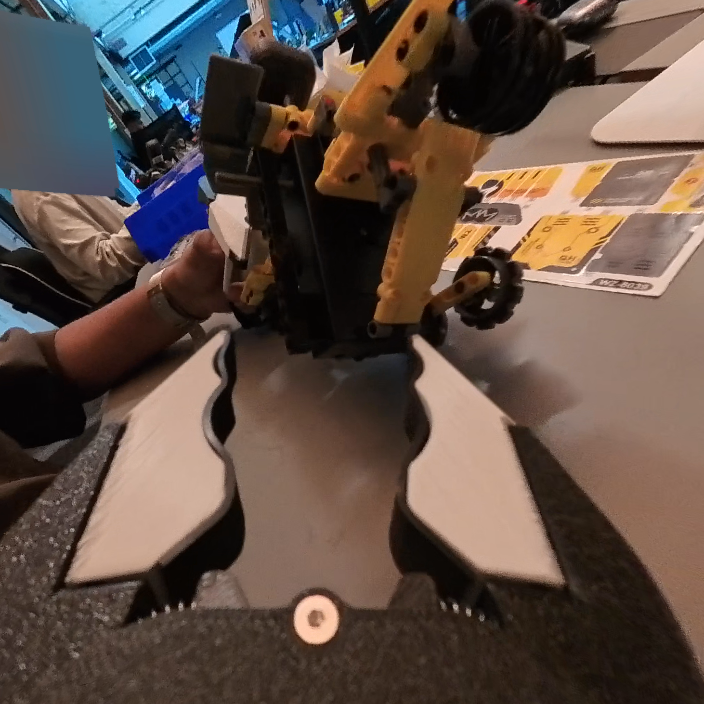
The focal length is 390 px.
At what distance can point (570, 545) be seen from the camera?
0.067 meters

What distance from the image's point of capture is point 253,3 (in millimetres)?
1202

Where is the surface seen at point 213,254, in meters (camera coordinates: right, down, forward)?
(-0.110, -0.074, 0.297)

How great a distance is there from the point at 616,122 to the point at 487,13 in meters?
0.280

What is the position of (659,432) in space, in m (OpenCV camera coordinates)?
(0.116, 0.032, 0.157)

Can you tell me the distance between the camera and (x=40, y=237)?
1.045 m

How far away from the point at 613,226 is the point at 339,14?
4963 millimetres

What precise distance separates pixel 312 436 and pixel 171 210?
20.97 inches

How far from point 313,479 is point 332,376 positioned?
0.078 meters

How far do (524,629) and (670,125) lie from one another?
1.159 feet

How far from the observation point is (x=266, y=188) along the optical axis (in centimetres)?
18.6

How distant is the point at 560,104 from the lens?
0.398 m

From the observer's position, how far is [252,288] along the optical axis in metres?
0.244

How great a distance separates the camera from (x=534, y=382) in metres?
0.196

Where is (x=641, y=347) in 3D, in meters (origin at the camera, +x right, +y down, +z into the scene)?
(0.128, -0.001, 0.186)

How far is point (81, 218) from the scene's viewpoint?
108.1 centimetres

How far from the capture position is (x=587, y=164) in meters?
0.308

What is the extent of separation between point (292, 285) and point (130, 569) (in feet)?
0.438
